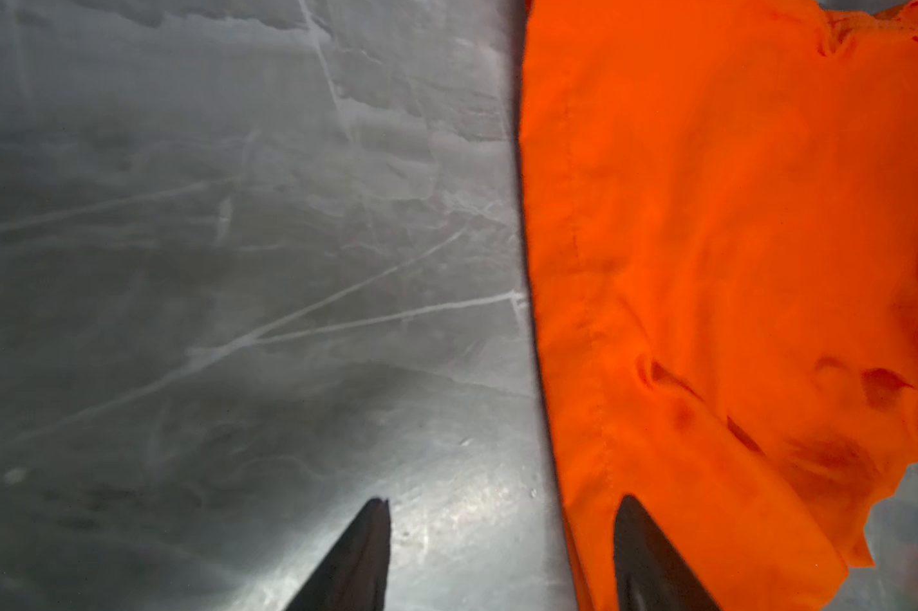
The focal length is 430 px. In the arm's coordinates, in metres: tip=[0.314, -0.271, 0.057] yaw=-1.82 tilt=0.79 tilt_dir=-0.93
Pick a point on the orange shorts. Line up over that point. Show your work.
Orange shorts: pixel (782, 218)
Going straight down, the gripper lands at: (424, 471)
Offset right in the picture ≈ 0.195 m
Offset up in the picture ≈ 0.094 m
Picture right, in the arm's axes = (cos(yaw), sin(yaw)) = (cos(-1.82), sin(-1.82)) = (-0.247, -0.969)
Picture up, in the arm's axes = (-sin(yaw), cos(yaw)) = (0.969, -0.247)
Move = offset right × picture right + offset up × picture up = 0.195 × (-0.247, -0.969) + 0.094 × (0.969, -0.247) = (0.043, -0.212) m
Target = tip + move = (0.314, -0.271) + (0.043, -0.212) = (0.357, -0.483) m
Length of the move = √(0.043² + (-0.212)²) = 0.216 m
Lined up before moving (within 0.02 m)? 0.216 ≥ 0.02, so no
